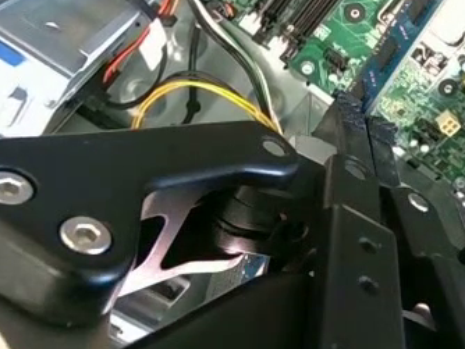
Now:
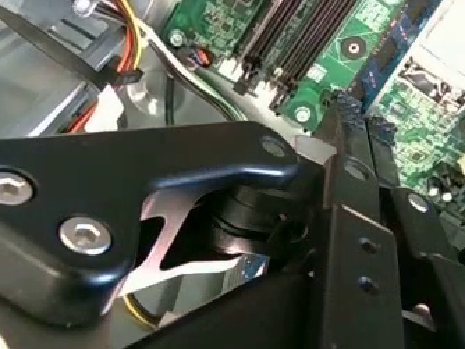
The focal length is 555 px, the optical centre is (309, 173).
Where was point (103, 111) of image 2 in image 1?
[152, 37]
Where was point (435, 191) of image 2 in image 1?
[414, 142]
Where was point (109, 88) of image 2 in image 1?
[157, 20]
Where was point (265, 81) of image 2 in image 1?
[278, 36]
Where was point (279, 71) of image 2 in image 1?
[291, 27]
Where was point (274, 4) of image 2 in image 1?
out of view
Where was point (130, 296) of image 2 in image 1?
hidden
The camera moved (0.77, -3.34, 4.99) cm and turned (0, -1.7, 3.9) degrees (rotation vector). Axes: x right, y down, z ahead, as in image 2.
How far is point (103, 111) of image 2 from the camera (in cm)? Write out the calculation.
In image 1: (152, 37)
Lens distortion: small
With the camera's turn undone = (152, 37) rotated by (0, 1.7, -3.9) degrees = (161, 48)
Disparity in y = 48 - 111 = -63 px
Pixels from centre = 48 - 173 = -125 px
Depth = (focal length · move down - pixels from centre · move ahead) / disparity = (555 · (-3.34) - (-125) · 4.99) / (-63) = (-1853.7 - (-623.75)) / (-63) = -1229.95 / (-63) = 19.5 cm
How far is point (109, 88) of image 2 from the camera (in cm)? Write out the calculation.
In image 1: (157, 20)
Lens distortion: small
With the camera's turn undone = (157, 20) rotated by (0, 1.7, -3.9) degrees = (165, 31)
Disparity in y = 31 - 88 = -57 px
Pixels from centre = 31 - 173 = -142 px
Depth = (focal length · move down - pixels from centre · move ahead) / disparity = (555 · (-3.34) - (-142) · 4.99) / (-57) = (-1853.7 - (-708.58)) / (-57) = -1145.12 / (-57) = 20.1 cm
